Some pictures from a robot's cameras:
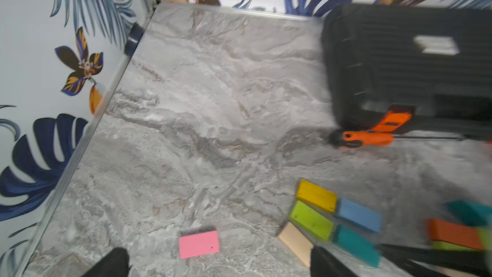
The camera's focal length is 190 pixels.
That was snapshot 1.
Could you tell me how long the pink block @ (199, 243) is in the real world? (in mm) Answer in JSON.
{"result_mm": 61}
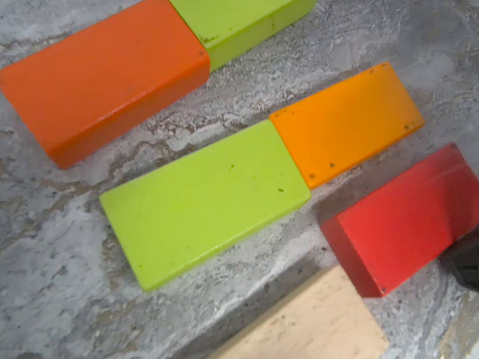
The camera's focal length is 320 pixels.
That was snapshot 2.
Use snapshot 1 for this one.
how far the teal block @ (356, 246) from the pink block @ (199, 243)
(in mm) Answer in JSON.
{"result_mm": 240}
